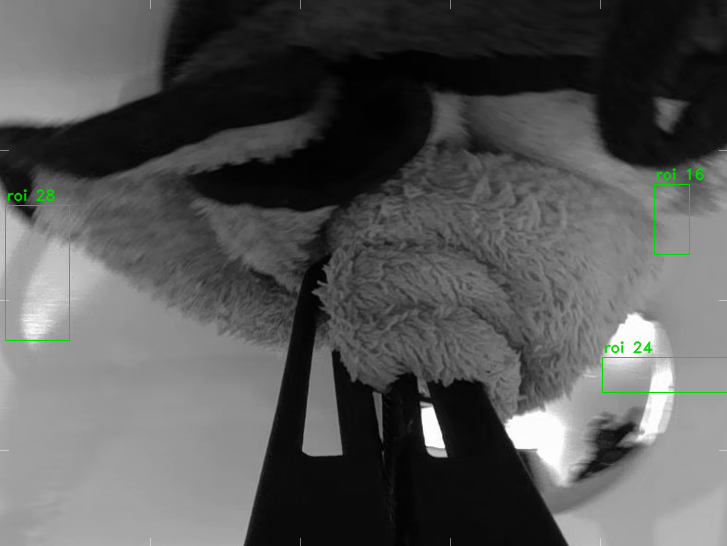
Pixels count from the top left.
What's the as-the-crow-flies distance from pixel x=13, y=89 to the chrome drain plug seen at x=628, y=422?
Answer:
approx. 200 mm
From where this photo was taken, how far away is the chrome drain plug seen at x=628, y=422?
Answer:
approx. 180 mm
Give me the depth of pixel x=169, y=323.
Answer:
approx. 170 mm
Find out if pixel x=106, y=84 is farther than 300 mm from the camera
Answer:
no
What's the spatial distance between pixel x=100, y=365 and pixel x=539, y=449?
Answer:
approx. 135 mm
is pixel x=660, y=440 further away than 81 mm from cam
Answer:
yes
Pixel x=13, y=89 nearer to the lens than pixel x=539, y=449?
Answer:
yes
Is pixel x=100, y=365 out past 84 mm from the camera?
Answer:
yes
